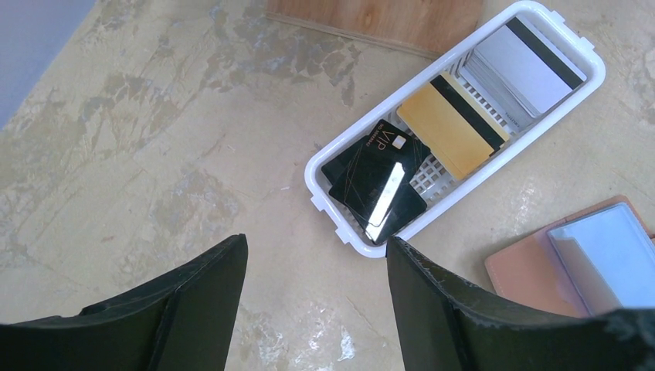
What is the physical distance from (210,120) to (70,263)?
0.207 metres

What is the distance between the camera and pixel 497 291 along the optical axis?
0.269m

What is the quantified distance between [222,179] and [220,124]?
0.197 feet

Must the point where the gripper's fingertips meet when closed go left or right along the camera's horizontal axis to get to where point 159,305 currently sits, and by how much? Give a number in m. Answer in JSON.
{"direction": "left", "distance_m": 0.031}

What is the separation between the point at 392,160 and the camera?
29.5cm

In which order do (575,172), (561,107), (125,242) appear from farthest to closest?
1. (125,242)
2. (575,172)
3. (561,107)

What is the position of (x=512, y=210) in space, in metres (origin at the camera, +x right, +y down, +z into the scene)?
(0.169, 0.021, 0.311)

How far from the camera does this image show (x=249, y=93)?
1.168 feet

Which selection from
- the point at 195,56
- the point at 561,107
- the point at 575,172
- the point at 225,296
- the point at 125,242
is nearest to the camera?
the point at 225,296

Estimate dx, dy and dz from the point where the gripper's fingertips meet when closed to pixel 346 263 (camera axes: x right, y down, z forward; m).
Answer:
(0.021, 0.047, 0.167)

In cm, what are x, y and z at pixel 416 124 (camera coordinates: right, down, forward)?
(7.6, -5.8, 30.0)

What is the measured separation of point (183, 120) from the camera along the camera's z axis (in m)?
0.358

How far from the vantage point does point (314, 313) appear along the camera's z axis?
31.0 cm

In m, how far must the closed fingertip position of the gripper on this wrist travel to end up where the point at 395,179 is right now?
0.160

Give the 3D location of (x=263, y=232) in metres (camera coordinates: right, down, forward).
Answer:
(-0.069, 0.043, 0.328)

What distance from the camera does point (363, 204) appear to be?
0.951 feet

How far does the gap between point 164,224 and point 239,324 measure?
127 mm

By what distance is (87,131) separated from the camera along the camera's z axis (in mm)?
366

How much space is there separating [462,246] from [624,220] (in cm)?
13.7

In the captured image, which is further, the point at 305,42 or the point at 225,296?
the point at 305,42

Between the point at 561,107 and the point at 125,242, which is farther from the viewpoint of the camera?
the point at 125,242

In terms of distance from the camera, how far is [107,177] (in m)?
0.354

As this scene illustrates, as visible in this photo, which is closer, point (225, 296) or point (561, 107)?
point (225, 296)

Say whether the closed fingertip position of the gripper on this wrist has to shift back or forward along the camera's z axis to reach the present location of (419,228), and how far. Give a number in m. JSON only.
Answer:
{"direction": "forward", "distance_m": 0.130}

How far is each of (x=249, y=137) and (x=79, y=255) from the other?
215mm

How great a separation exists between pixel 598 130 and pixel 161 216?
1.450ft

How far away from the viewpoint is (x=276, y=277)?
31.9cm
